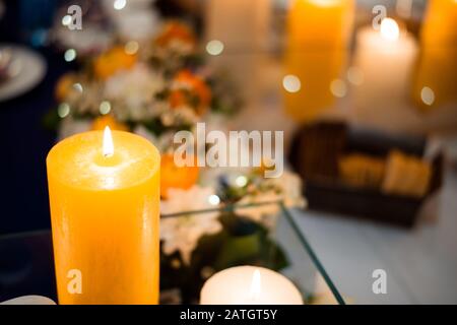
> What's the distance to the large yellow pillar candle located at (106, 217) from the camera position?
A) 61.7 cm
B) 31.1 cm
A
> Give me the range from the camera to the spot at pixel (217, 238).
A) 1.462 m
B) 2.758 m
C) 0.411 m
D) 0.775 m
D
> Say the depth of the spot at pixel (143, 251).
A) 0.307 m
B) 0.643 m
B
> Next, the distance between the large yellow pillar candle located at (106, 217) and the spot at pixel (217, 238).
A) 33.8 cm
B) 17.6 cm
B
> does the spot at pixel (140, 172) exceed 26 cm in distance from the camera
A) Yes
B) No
A
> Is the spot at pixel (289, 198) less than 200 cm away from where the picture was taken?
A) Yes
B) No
A
